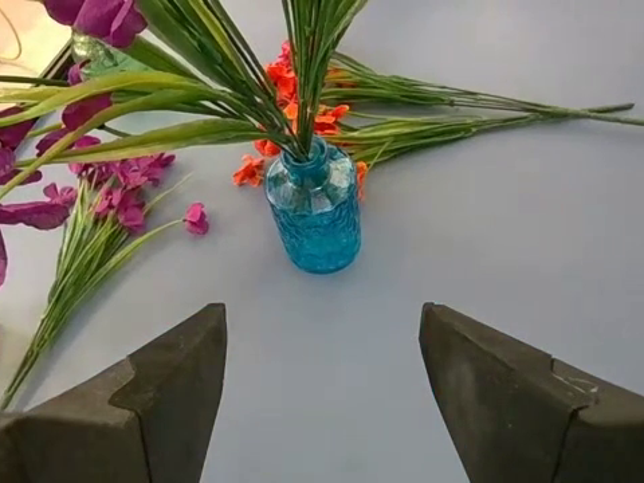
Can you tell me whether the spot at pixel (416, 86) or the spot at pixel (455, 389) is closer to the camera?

spot at pixel (455, 389)

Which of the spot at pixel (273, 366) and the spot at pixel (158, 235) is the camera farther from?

spot at pixel (158, 235)

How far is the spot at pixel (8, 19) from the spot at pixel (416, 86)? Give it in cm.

60.3

